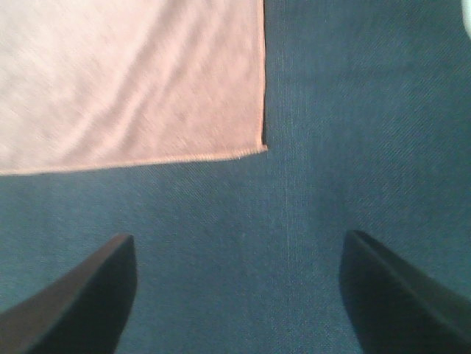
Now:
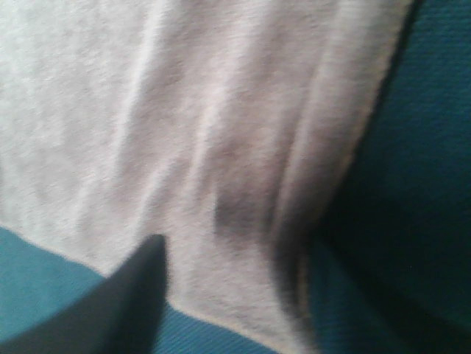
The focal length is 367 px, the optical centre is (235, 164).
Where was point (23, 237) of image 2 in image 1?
[22, 172]
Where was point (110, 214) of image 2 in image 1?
[105, 126]
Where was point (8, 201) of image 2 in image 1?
[13, 148]
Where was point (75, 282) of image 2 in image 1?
[68, 189]
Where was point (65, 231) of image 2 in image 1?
[66, 151]
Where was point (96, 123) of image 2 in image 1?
[101, 75]
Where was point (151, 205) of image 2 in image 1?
[134, 111]
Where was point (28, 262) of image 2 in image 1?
[21, 194]
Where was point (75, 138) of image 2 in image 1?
[84, 87]
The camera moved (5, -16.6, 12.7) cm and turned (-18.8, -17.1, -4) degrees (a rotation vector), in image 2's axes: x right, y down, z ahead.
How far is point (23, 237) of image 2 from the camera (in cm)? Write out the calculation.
In image 1: (22, 172)
Lens distortion: small
Corrected for the turn = (22, 172) rotated by (18.8, 17.1, 4) degrees = (148, 43)
Parallax in y = 43 - 237 = -194 px
Pixels from centre = 43 - 164 = -121 px
Depth = (focal length * move down - pixels from centre * move ahead) / parallax = (367 * (-16.6) - (-121) * 12.7) / (-194) = (-6092.2 - (-1536.7)) / (-194) = -4555.5 / (-194) = 23.5 cm
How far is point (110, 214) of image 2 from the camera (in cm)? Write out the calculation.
In image 1: (105, 126)
Lens distortion: small
Corrected for the turn = (105, 126) rotated by (18.8, 17.1, 4) degrees = (221, -5)
Parallax in y = -5 - 214 = -219 px
Pixels from centre = -5 - 164 = -169 px
Depth = (focal length * move down - pixels from centre * move ahead) / parallax = (367 * (-16.6) - (-169) * 12.7) / (-219) = (-6092.2 - (-2146.3)) / (-219) = -3945.9 / (-219) = 18.0 cm
